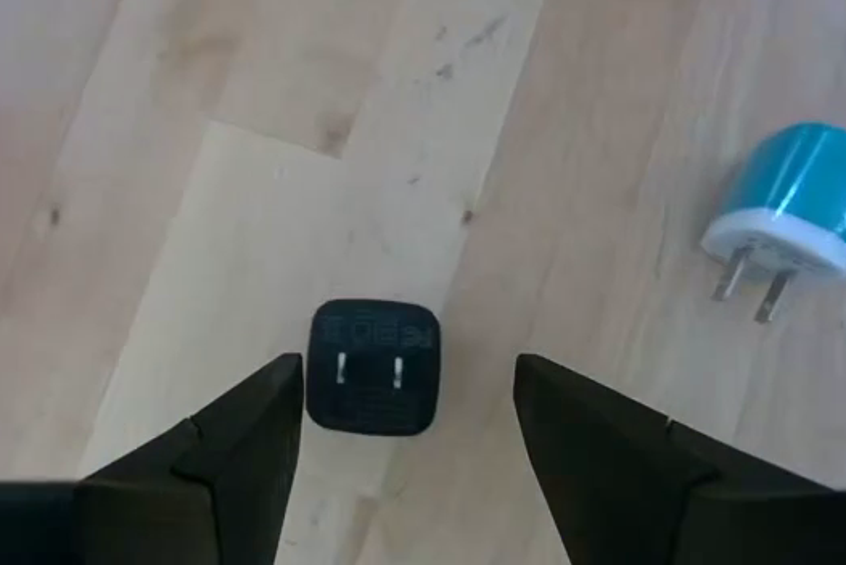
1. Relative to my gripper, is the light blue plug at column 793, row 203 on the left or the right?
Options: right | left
right
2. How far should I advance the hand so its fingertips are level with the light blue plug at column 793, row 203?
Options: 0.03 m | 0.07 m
0.03 m
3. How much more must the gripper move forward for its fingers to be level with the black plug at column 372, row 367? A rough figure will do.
0.01 m.
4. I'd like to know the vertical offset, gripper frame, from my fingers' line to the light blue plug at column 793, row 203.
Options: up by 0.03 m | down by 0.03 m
up by 0.03 m
